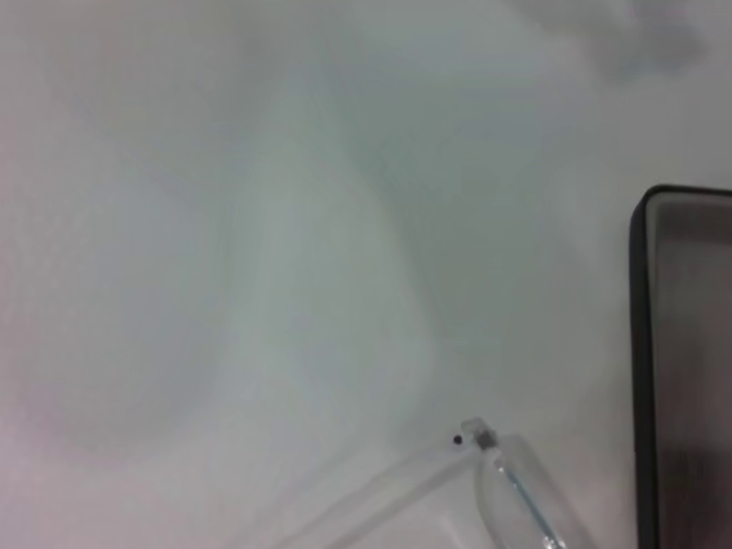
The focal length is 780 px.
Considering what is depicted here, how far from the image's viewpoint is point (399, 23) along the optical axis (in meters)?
0.27

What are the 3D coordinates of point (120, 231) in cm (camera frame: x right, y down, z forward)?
(-7.5, -1.3, 24.1)

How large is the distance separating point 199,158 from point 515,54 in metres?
0.11

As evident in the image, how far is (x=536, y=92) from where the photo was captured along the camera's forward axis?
25.8 centimetres

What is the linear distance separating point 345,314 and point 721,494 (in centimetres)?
11.5

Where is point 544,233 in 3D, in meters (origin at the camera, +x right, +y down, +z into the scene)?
(0.055, -0.013, 0.241)

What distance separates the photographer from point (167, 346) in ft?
0.75

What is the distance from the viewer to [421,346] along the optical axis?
0.23m

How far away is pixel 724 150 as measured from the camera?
0.822ft

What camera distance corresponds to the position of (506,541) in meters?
0.21

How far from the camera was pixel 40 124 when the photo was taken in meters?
0.25

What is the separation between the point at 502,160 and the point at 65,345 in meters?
0.14

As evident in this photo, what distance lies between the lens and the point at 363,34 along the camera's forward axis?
10.46 inches

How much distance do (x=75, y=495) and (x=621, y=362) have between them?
0.16 meters
